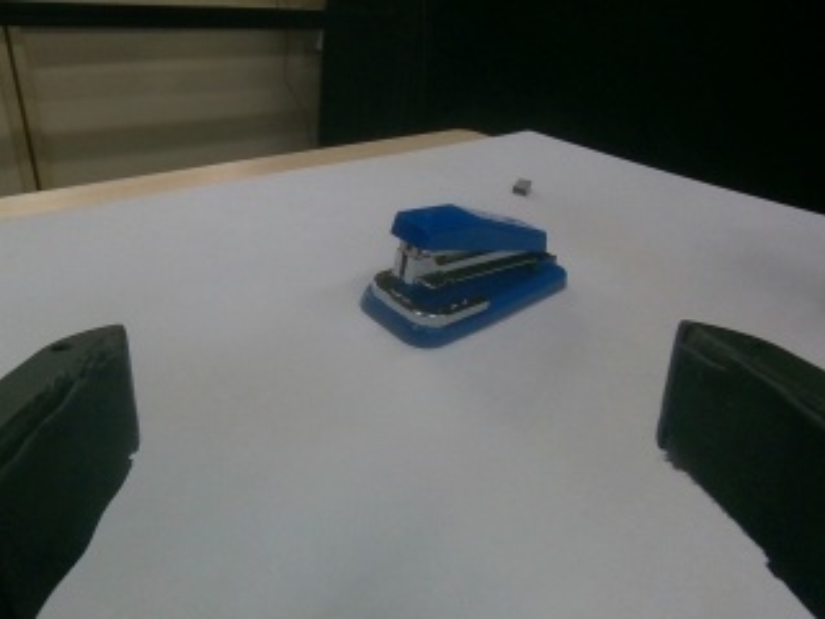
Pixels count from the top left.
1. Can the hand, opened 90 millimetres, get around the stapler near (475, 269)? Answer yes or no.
Yes.
